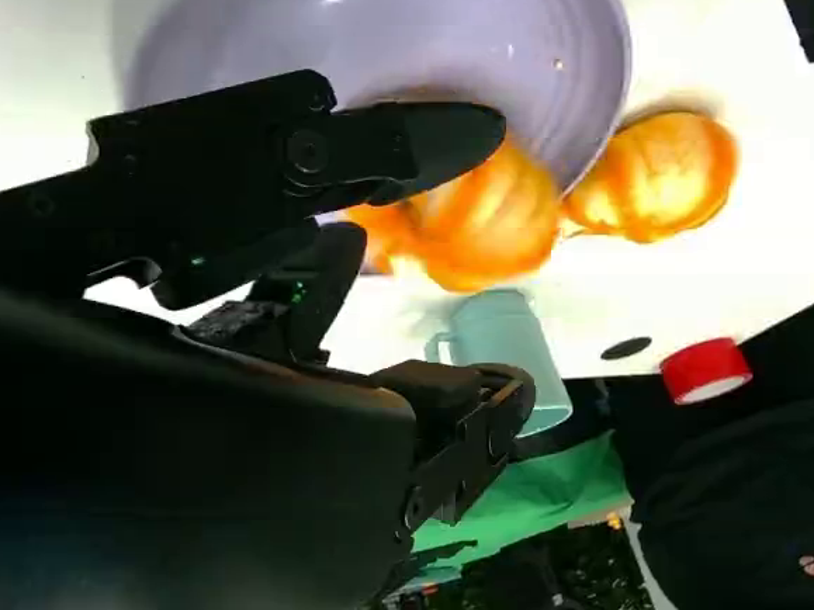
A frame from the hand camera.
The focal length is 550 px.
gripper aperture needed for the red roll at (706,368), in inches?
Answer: 3.8 in
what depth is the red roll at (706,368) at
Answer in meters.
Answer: 0.649 m
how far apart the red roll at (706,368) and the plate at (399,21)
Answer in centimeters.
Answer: 59.7 cm
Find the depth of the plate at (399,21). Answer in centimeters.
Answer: 20.2 cm
